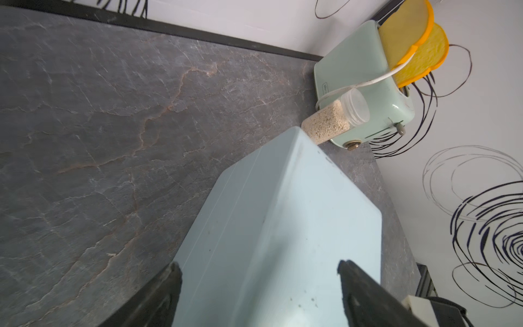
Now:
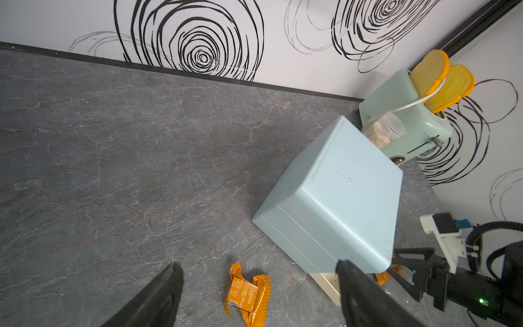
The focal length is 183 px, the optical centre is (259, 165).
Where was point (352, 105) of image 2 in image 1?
[306, 67]
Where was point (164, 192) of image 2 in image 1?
out of view
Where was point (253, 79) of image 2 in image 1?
[147, 14]
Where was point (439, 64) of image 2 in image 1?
[420, 21]
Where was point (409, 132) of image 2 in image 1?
[372, 116]
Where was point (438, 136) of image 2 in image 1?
[401, 122]
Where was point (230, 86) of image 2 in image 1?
[85, 27]
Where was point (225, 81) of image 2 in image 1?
[72, 14]
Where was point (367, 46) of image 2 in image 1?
out of view
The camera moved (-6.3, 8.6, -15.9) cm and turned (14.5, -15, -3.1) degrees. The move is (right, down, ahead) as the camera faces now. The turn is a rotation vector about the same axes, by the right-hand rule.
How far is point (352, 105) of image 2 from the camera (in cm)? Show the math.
Match in image 1: (306, 67)
Lens distortion: small, but non-square pixels can throw off triangulation
Depth ≈ 65.7 cm
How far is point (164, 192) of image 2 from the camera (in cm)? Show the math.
Match in image 1: out of view, so can't triangulate
Depth ≈ 30.0 cm
